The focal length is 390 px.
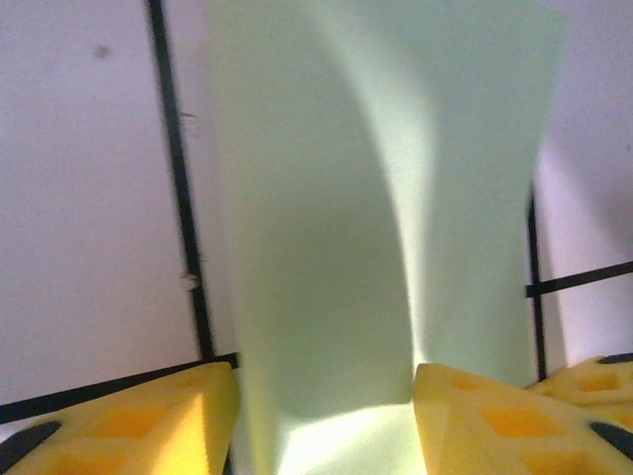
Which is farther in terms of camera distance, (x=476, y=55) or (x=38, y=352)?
(x=476, y=55)

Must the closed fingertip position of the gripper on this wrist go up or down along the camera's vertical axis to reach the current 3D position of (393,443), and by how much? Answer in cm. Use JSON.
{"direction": "down", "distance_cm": 2.2}

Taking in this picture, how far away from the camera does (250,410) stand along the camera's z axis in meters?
0.094

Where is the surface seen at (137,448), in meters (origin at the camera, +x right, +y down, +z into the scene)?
(-0.027, 0.031, 0.058)

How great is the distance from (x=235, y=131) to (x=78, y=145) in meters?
0.033

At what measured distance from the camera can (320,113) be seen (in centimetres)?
9.7

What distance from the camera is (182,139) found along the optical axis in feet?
0.288

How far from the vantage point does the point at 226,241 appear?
92 mm

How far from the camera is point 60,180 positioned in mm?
81

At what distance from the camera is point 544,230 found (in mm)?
121

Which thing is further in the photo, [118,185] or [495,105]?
[495,105]

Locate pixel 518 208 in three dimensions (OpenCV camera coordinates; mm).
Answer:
(62, -10, 117)

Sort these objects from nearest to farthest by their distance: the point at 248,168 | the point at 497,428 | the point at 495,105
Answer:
the point at 497,428, the point at 248,168, the point at 495,105

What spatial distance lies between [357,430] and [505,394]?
4.4 centimetres

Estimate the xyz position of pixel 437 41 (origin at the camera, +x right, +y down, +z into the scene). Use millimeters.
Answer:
(34, -54, 106)

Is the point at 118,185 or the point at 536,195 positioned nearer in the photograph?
the point at 118,185

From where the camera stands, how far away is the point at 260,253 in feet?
0.309

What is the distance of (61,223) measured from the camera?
81 millimetres

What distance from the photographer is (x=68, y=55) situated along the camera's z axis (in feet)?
0.264

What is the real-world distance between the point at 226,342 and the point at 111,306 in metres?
0.027

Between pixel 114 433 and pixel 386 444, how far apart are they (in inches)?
2.75

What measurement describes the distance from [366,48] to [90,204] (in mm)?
76

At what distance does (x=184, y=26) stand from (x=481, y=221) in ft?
0.303

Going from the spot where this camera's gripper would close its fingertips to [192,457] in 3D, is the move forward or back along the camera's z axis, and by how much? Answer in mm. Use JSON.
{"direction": "back", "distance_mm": 25}

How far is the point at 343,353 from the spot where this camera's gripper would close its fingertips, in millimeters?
10

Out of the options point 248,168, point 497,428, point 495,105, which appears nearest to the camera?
point 497,428

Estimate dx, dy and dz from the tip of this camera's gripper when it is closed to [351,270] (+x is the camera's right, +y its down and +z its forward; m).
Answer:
(0.008, -0.026, 0.007)
